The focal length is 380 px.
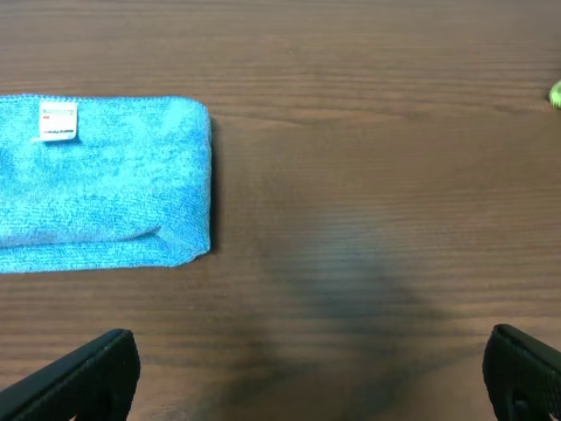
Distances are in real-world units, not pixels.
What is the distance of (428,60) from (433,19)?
81 mm

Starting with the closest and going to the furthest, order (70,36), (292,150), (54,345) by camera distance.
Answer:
(54,345) < (292,150) < (70,36)

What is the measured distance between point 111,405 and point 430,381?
0.158 m

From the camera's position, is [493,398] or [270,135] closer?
[493,398]

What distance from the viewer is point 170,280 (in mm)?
228

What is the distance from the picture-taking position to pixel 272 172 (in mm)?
275

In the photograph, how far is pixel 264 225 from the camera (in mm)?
248

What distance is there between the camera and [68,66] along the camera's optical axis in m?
0.363

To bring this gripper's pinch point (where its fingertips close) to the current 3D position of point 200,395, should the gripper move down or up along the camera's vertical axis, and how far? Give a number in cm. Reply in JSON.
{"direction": "down", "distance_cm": 5.8}

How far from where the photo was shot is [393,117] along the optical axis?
0.306m

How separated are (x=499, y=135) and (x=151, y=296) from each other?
0.279 metres

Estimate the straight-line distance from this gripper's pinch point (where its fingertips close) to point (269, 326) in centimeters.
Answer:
11.8

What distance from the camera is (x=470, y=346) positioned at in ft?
0.643

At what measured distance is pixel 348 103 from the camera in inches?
12.50

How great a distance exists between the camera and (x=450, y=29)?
383 mm

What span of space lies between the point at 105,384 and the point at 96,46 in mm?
384

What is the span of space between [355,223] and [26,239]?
0.627 feet

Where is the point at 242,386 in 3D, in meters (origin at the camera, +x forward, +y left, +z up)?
(0.192, 0.019, -0.088)

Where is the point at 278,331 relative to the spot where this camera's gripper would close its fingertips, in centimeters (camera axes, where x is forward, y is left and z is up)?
(11.2, 0.6, -3.2)

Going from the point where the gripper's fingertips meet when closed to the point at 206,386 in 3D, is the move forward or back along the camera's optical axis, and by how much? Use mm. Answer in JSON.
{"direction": "forward", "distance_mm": 97}

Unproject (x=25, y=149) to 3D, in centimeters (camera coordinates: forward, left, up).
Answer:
(25.0, 16.2, 3.9)

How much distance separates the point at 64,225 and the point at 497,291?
0.247 meters

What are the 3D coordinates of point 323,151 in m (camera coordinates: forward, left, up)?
(0.285, -0.032, 0.044)

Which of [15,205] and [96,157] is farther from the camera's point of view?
[96,157]

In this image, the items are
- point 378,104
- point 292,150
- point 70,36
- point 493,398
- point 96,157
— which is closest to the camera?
point 493,398

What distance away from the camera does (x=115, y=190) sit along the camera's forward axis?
22.7 centimetres

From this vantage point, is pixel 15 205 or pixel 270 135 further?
pixel 270 135
